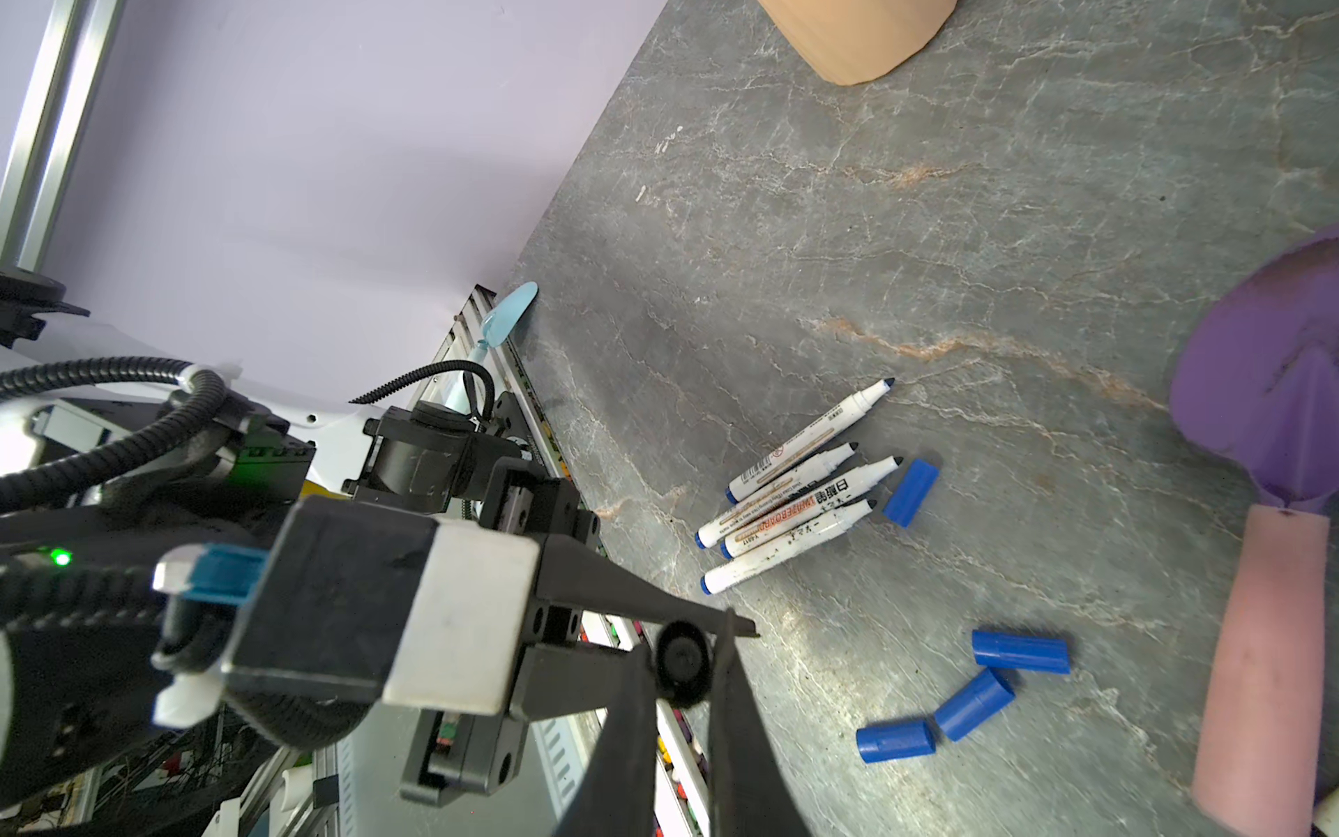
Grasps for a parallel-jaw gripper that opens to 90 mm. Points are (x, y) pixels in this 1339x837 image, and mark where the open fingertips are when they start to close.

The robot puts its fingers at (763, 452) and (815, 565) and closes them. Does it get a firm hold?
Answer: Yes

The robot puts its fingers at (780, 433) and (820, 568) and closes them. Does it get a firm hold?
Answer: Yes

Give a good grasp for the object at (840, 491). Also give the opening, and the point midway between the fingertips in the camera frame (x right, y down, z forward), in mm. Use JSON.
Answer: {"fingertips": [[770, 442], [830, 564]], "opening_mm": 81, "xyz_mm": [75, 56, 294]}

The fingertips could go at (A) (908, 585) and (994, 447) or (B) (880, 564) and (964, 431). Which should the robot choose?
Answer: B

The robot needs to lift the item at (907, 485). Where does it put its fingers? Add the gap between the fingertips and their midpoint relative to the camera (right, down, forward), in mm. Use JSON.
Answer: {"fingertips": [[888, 564], [936, 423]], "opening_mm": 75, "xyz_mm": [127, 46, 254]}

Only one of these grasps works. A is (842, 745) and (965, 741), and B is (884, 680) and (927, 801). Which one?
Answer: B

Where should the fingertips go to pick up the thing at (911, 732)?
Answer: [[884, 696], [913, 784]]

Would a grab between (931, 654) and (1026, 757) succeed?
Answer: Yes

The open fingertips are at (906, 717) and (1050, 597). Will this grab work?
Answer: No

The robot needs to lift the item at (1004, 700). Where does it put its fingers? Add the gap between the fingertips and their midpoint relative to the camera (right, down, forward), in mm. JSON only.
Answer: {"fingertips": [[941, 618], [1042, 727]], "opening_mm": 51, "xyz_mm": [143, 115, 216]}

